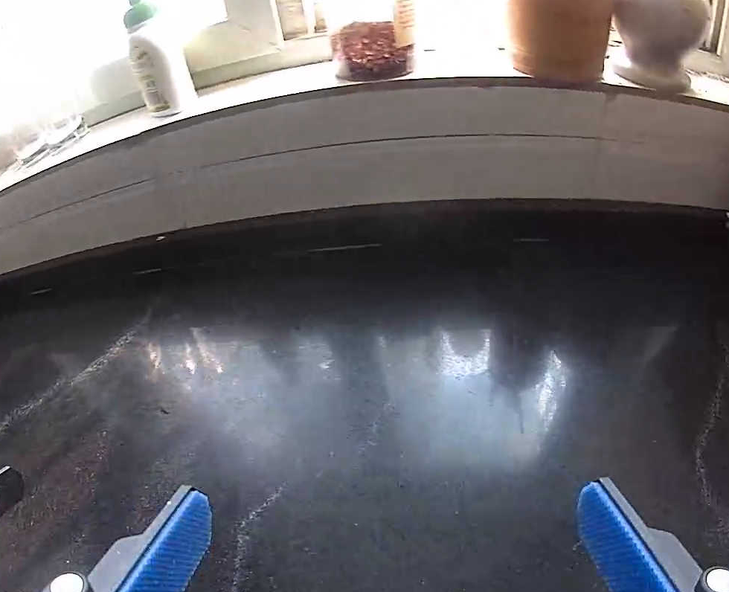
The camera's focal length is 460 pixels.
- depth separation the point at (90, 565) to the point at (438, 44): 14.6cm
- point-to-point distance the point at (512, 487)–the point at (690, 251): 35.6cm
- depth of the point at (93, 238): 51.6cm
